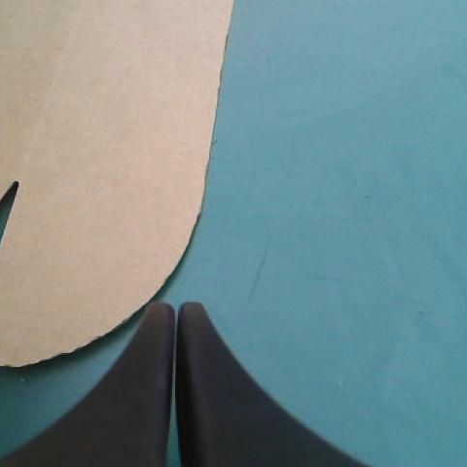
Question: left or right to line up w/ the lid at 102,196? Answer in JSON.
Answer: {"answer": "left"}

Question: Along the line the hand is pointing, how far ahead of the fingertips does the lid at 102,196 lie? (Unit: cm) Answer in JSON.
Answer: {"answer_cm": 13.6}

